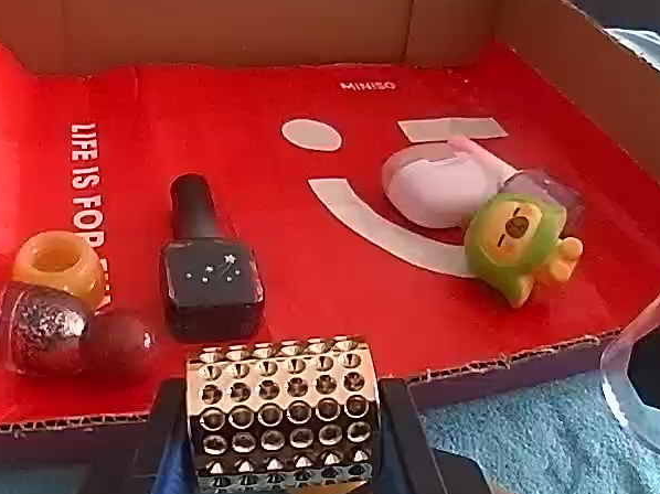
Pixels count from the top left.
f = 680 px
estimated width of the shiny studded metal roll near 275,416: 29 millimetres
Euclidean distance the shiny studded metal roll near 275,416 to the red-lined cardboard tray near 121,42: 323 millimetres
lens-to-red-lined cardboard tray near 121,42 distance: 378 millimetres
